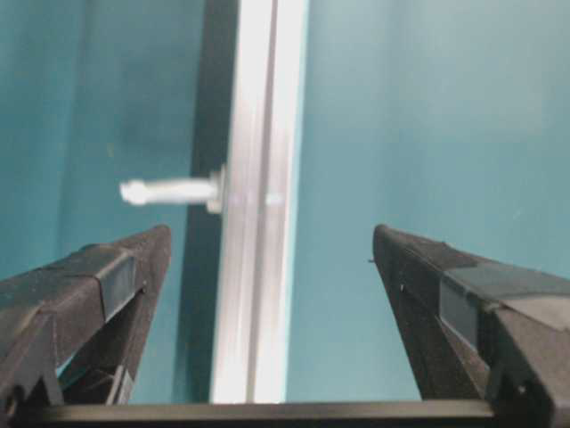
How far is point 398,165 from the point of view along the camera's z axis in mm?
309

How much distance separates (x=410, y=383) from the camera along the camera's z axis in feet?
0.979

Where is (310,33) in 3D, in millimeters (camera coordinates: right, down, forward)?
(19, -95, 303)

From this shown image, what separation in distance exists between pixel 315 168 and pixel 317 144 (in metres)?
0.013

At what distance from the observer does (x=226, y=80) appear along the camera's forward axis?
12.05 inches

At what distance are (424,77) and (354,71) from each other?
0.038 metres

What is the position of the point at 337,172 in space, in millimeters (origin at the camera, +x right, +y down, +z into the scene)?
(35, -21, 311)

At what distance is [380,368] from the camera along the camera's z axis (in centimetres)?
29.8

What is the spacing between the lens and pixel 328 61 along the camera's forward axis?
30.5 cm

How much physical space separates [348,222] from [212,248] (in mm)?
75

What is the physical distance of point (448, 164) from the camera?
12.00 inches

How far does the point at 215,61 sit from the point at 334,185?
0.093 meters

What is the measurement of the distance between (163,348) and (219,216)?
7.6 centimetres

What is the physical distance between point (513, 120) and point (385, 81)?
0.072m

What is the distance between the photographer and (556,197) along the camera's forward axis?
0.975 feet

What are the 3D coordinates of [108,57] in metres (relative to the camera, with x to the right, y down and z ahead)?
(-0.091, -0.083, 0.309)

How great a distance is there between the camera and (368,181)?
311mm

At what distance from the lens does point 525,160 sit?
0.301 metres
